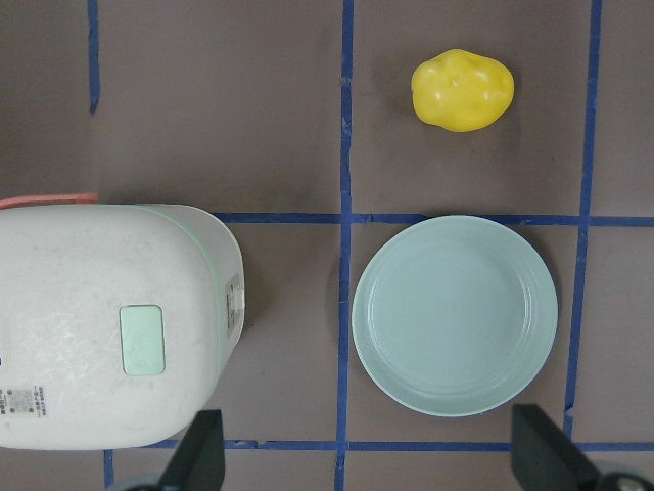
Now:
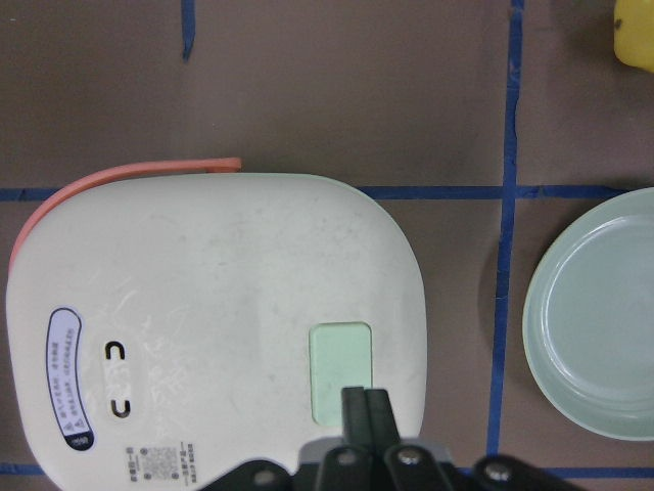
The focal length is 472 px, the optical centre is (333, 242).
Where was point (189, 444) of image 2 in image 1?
[40, 387]
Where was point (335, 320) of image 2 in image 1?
[136, 303]
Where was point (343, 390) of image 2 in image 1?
on the gripper
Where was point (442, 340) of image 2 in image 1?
[298, 335]
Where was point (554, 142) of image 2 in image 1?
[379, 180]
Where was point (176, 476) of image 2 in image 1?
[31, 410]
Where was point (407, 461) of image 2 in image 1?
on the gripper
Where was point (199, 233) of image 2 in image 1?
[46, 244]
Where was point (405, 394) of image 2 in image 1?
[189, 355]
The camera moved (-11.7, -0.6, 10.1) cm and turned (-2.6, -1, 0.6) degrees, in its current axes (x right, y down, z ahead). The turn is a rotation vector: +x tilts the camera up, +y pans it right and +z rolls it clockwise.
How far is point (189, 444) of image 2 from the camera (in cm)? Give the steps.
Match in image 1: (40, 387)
Lens distortion: small
With the camera's turn undone = (40, 387) rotated by (2.6, 1, -0.6) degrees = (56, 365)
Disparity in x = 56 - 189 = -133 px
Pixels from centre = 56 - 333 = -277 px
Depth = (focal length * move right - pixels from centre * move ahead) / disparity = (472 * (-11.7) - (-277) * 10.1) / (-133) = (-5522.4 - (-2797.7)) / (-133) = -2724.7 / (-133) = 20.5 cm
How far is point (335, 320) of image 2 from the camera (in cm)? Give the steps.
Match in image 1: (136, 303)
Lens distortion: small
With the camera's turn undone = (136, 303) rotated by (2.6, 1, -0.6) degrees = (147, 283)
Disparity in x = 147 - 335 = -188 px
Pixels from centre = 147 - 333 = -186 px
Depth = (focal length * move right - pixels from centre * move ahead) / disparity = (472 * (-11.7) - (-186) * 10.1) / (-188) = (-5522.4 - (-1878.6)) / (-188) = -3643.8 / (-188) = 19.4 cm
